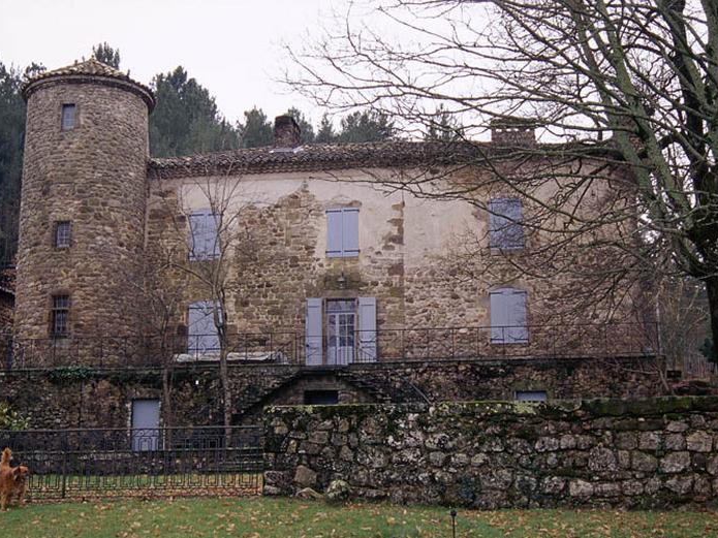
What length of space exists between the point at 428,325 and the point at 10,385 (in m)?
11.3

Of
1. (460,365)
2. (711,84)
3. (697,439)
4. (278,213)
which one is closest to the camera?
(697,439)

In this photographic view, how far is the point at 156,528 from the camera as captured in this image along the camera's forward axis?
29.7 feet

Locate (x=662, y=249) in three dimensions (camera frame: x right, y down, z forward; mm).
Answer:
(4058, -262, 10924)

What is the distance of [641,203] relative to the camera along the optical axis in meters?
9.78

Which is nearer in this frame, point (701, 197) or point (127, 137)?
point (701, 197)

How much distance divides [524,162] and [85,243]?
1473 cm

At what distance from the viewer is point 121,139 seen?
23438 mm

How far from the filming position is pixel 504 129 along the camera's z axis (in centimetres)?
1078

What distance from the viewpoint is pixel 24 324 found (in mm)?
22325

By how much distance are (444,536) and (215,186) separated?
17328 mm

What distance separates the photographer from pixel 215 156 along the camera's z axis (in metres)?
24.1

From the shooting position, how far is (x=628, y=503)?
31.0 feet

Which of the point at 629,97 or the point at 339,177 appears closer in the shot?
the point at 629,97

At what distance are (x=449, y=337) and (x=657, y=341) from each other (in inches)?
213

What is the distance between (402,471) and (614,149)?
17.3 feet

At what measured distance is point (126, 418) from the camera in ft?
67.7

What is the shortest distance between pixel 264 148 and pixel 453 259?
748 centimetres

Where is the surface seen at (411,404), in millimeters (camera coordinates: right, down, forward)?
(662, 1702, 10212)

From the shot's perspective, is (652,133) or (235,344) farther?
(235,344)

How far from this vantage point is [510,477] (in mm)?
9736

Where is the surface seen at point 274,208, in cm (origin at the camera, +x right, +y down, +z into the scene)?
(-253, -182, 2414)

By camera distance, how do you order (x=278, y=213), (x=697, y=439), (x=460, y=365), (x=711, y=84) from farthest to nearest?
(x=278, y=213), (x=460, y=365), (x=711, y=84), (x=697, y=439)
